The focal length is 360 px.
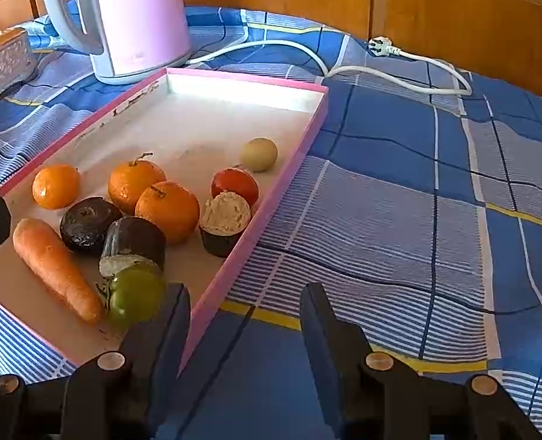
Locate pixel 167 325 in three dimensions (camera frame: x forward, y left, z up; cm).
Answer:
(9.0, 2.7, -2.8)

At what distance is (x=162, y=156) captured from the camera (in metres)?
0.286

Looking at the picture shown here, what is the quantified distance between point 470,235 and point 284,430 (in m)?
0.184

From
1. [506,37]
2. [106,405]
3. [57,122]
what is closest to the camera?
[106,405]

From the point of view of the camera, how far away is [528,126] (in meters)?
0.352

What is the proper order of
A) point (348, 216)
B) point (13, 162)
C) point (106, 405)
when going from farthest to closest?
point (13, 162) → point (348, 216) → point (106, 405)

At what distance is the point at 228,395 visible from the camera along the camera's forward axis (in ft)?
0.504

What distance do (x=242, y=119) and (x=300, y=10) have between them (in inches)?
11.60

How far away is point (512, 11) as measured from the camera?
0.378m

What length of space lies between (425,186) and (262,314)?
6.75 inches

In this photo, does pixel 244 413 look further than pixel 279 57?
No

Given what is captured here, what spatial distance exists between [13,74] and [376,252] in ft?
1.900

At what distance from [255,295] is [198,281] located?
33 mm

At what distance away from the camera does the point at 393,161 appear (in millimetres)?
295

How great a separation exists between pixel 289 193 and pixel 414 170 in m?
0.113

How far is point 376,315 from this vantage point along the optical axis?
0.612ft

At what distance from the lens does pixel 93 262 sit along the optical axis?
201 millimetres

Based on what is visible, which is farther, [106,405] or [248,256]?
[248,256]

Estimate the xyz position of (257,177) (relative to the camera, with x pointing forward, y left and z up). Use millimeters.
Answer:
(264, 10, 31)

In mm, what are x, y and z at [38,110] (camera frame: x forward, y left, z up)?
(379, 296, 136)

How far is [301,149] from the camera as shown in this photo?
259 mm

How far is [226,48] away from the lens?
456mm

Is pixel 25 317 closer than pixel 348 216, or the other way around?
pixel 25 317
